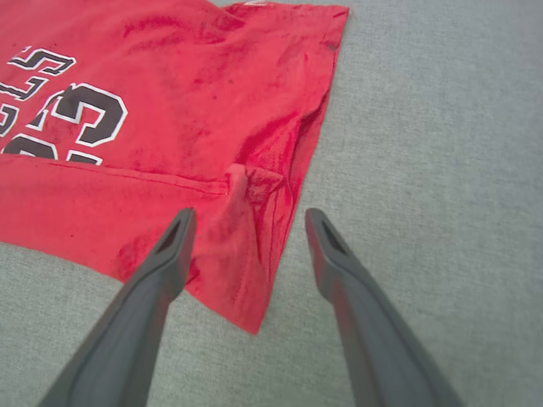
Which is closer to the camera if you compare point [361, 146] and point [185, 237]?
point [185, 237]
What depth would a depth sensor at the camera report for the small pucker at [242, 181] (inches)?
6.3
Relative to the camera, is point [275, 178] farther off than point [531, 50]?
Nope
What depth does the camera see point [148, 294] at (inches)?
2.7
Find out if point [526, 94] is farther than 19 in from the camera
Nope
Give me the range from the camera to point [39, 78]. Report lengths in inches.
8.5
